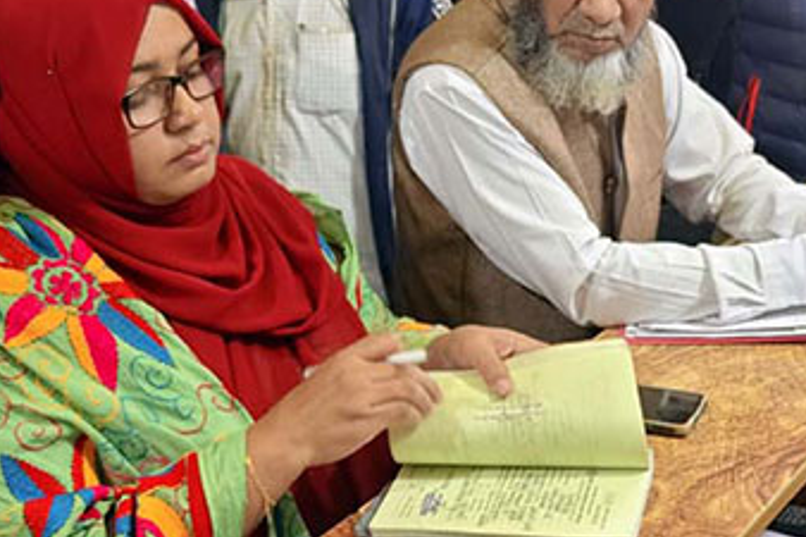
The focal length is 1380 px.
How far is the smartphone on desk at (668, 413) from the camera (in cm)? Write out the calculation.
Edges: (640, 404), (706, 404)
Physical span ≈ 7.7 cm
Apparent span = 706 − 640 = 66 px
Depth = focal length × physical span / apparent span = 1380 × 7.7 / 66 = 161.0 cm
